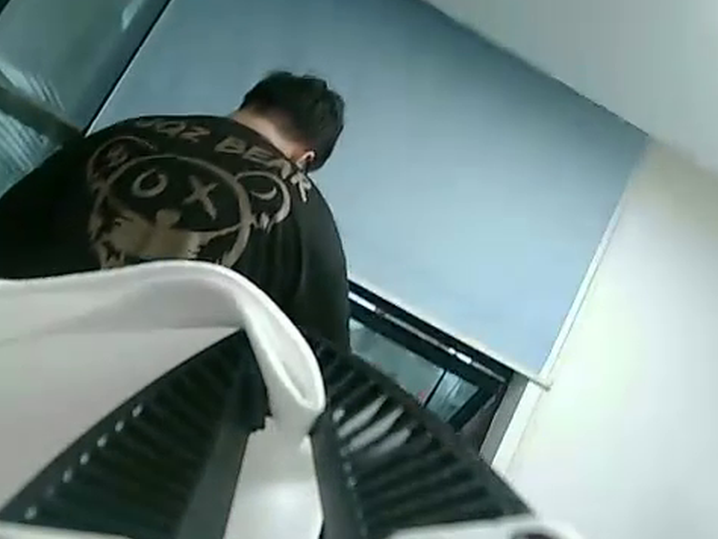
Report the depth value at point (441,158). Reply in plain English.
Answer: From the viewpoint of this photo, point (441,158) is 2.37 m away.
From the camera, how far is point (596,55)? Reply in plain English.
Answer: The distance from the camera to point (596,55) is 2.21 m.
the depth at point (414,264)? Reply in plain English.
Answer: Point (414,264) has a depth from the camera of 2.35 m.
Let me know the depth of point (362,12). Reply in plain English.
Answer: The z-distance from the camera to point (362,12) is 2.35 m.
Camera-to-point (647,47) range? Reply in plain English.
Answer: The camera is separated from point (647,47) by 2.08 m.
Where along the depth axis is point (656,507), counting from the camera? Reply in plain English.
Answer: Measured from the camera, point (656,507) is 2.49 m away.
How far is point (276,64) from me, looking through this camera? Reply in plain English.
Answer: The estimated depth of point (276,64) from the camera is 2.30 m.
